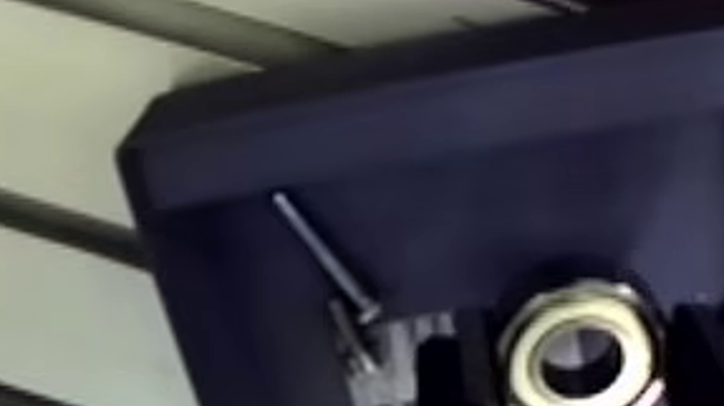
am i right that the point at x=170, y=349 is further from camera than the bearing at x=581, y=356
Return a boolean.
True
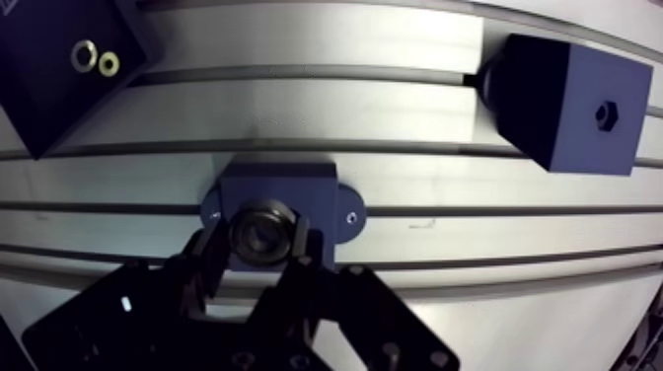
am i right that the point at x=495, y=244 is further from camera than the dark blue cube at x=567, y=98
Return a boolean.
True
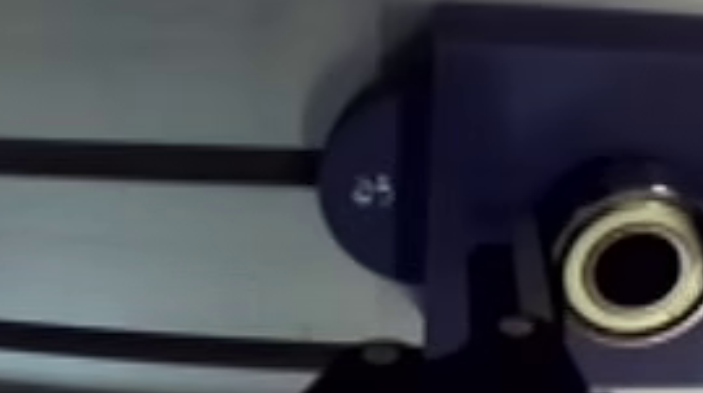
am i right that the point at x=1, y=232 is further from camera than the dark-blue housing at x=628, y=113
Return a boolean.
True
